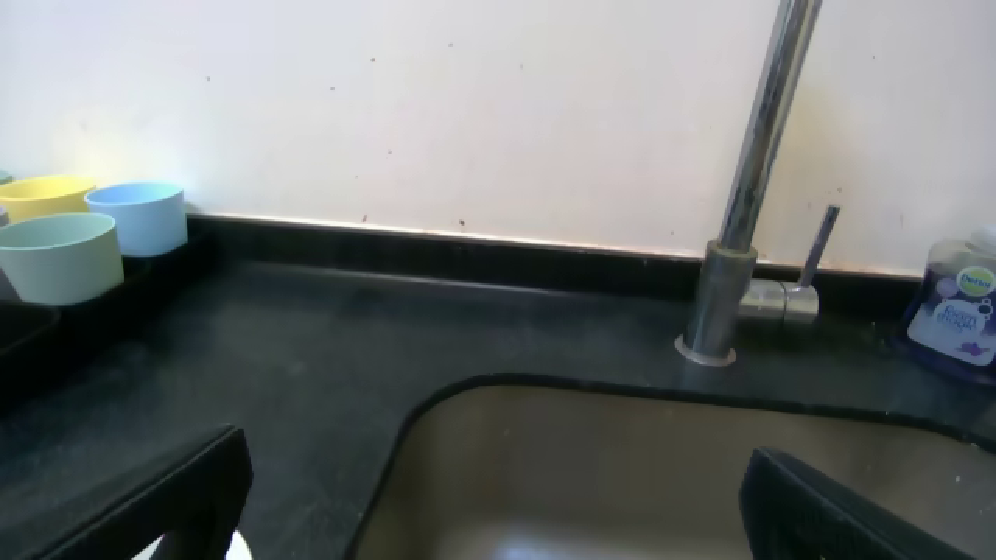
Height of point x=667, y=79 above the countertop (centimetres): 20
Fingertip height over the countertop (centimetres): 16
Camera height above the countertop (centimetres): 24
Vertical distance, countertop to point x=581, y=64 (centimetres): 20
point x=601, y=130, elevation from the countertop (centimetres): 15
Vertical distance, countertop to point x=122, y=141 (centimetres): 11
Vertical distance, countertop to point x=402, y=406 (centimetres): 0
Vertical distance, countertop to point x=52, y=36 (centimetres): 20
